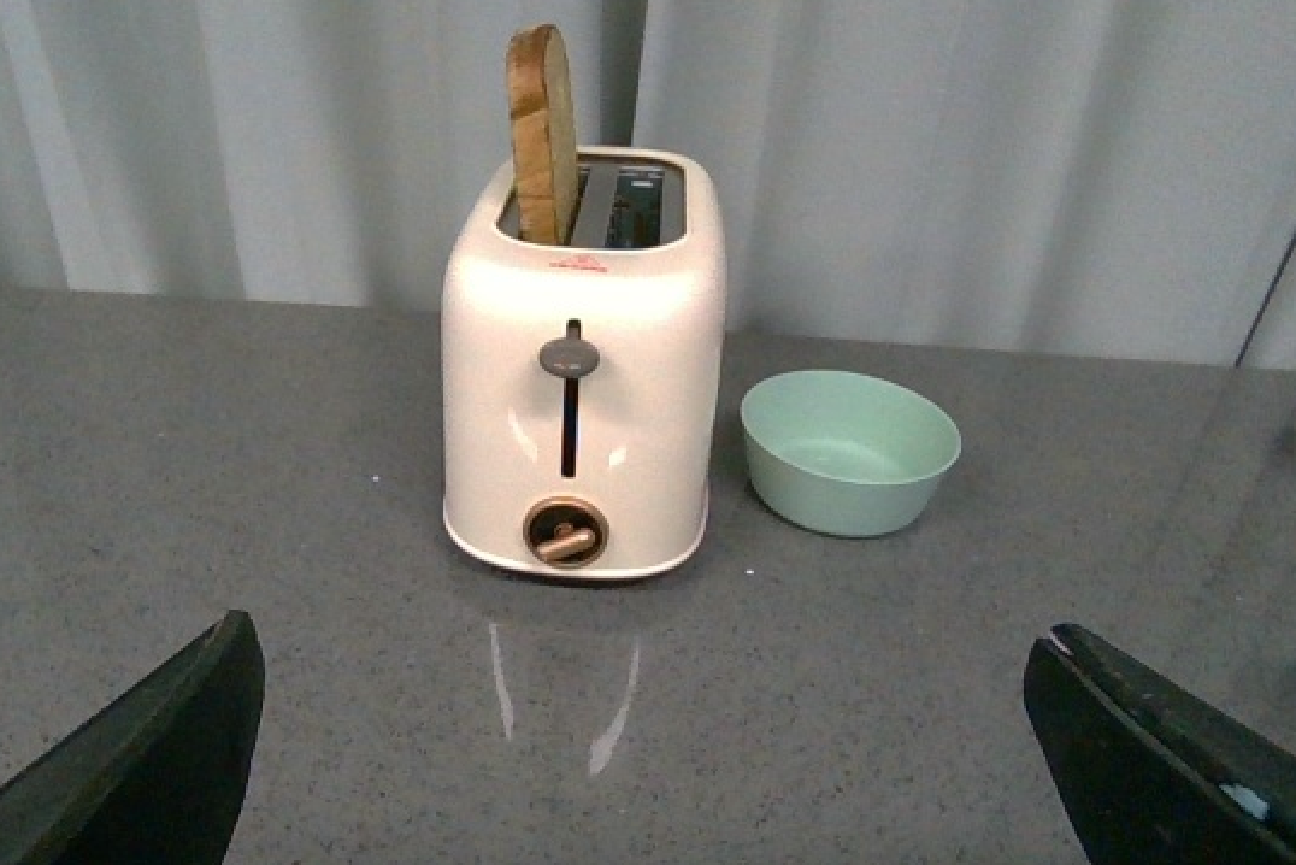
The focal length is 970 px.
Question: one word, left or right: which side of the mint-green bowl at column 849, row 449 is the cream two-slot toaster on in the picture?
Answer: Left

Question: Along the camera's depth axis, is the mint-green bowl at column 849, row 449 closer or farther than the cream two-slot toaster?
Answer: Farther

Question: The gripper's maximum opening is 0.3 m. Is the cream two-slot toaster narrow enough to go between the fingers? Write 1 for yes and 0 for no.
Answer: 1

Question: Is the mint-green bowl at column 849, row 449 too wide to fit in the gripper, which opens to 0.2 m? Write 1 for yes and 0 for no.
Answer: 0

